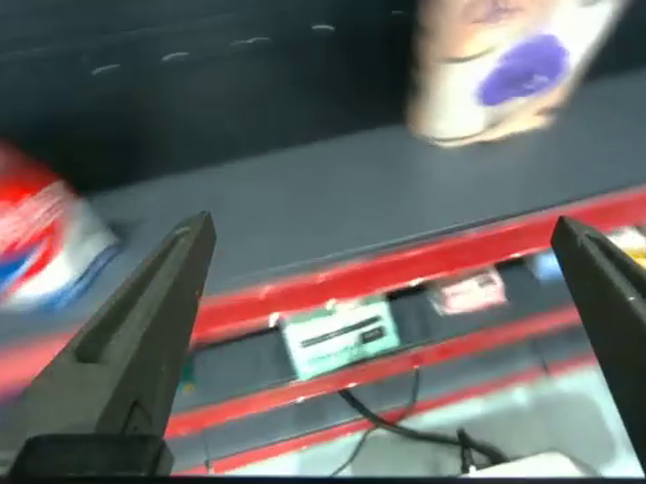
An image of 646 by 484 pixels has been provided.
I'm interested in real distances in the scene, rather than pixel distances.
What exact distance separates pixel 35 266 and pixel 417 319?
578 mm

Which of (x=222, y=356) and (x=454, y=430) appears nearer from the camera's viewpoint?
(x=222, y=356)

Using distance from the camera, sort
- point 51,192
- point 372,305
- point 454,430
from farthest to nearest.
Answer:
point 454,430, point 372,305, point 51,192

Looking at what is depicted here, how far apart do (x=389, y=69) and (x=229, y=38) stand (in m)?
0.190

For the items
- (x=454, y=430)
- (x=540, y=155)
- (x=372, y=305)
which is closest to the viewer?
(x=540, y=155)

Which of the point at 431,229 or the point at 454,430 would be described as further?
the point at 454,430

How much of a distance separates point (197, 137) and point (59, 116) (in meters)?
0.161

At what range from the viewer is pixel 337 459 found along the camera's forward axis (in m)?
1.125

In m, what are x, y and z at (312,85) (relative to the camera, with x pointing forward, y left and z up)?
(0.493, 0.011, 0.174)

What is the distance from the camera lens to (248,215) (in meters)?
0.418

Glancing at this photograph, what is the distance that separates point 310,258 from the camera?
387 millimetres

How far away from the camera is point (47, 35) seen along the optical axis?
483 millimetres

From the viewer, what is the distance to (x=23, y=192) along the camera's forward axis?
0.297 m

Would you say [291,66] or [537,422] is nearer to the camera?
[291,66]

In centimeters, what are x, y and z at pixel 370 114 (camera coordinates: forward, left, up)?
(46.6, -5.1, 13.5)

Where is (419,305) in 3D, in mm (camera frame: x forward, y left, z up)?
(774, -172, -114)

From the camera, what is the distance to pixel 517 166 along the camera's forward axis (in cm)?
41.1

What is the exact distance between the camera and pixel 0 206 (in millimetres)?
297

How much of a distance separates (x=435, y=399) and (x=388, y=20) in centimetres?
90.4

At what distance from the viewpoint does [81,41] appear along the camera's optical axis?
0.494m

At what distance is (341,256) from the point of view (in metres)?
0.386

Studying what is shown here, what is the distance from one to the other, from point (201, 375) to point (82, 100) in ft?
1.559

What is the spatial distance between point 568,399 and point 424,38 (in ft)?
4.162
